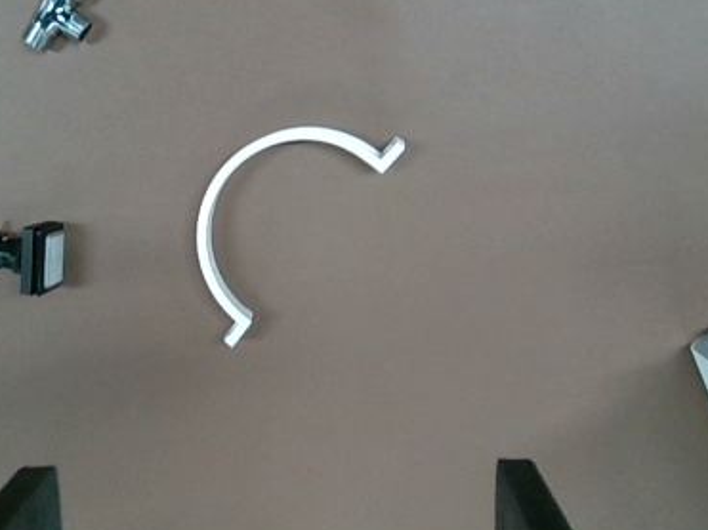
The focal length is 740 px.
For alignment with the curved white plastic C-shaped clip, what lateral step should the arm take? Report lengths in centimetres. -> right by 4.7 cm
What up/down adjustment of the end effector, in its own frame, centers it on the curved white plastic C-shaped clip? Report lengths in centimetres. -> up by 5.7 cm
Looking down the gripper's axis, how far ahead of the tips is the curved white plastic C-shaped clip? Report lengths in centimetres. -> ~37.8 cm
